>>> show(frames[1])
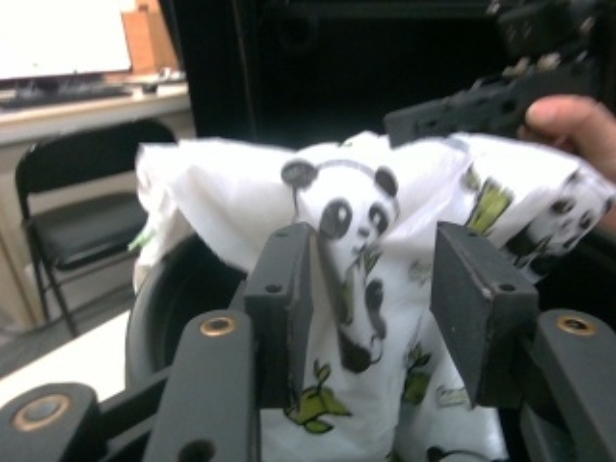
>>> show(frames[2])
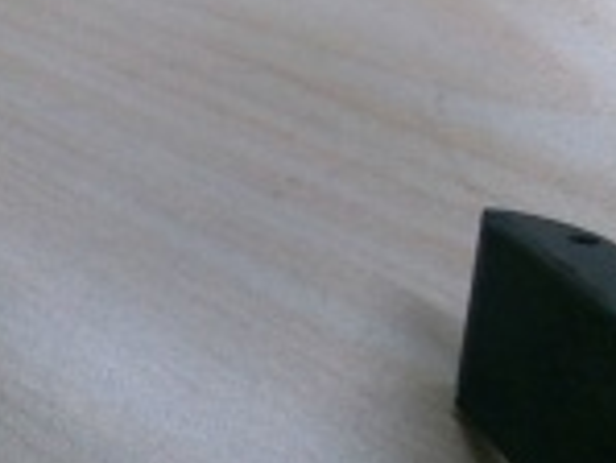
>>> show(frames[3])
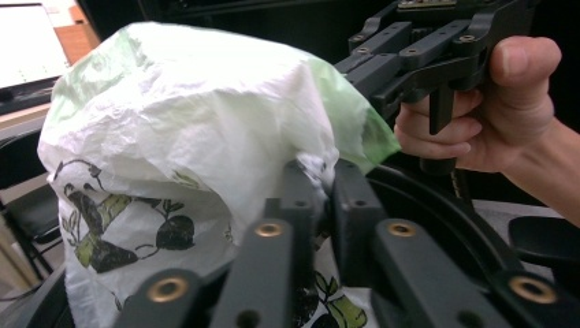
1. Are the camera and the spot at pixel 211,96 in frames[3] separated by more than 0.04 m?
Yep
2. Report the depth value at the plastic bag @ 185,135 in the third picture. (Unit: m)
0.09
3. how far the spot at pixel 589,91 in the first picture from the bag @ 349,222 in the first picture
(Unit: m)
0.21
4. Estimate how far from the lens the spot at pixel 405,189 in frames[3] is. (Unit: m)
0.22
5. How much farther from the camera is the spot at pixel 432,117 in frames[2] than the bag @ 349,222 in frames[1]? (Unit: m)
0.02
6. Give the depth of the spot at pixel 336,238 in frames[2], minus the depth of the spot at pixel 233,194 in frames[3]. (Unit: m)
0.04
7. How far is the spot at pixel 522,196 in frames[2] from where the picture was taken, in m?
0.14
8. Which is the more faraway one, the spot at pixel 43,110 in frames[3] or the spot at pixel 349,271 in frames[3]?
spot at pixel 43,110 in frames[3]
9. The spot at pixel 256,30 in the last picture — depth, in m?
1.31
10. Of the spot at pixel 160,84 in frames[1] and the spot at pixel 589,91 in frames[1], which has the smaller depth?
spot at pixel 589,91 in frames[1]
